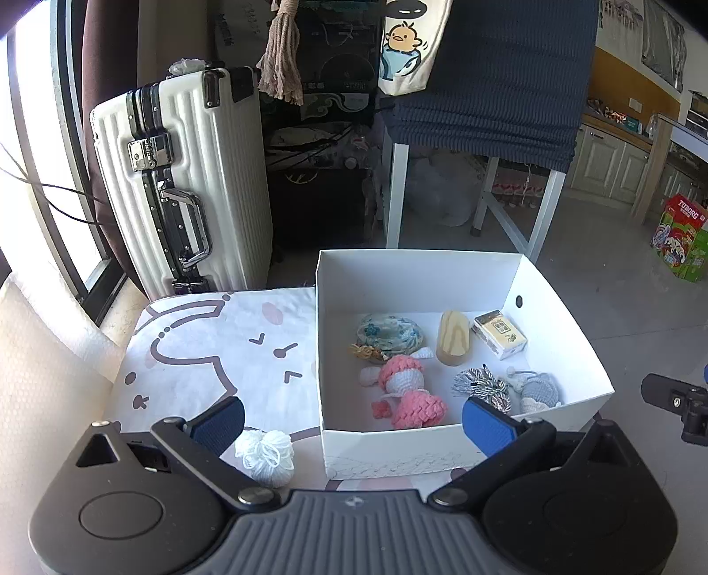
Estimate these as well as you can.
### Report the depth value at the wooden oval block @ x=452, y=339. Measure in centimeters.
43.4

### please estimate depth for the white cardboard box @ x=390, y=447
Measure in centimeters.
25.0

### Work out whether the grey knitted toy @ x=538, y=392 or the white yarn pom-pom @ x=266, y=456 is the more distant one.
grey knitted toy

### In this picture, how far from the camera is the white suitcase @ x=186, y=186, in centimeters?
38.2

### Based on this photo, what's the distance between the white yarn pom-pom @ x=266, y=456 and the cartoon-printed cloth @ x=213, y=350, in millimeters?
185

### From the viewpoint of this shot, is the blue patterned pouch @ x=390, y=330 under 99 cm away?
yes

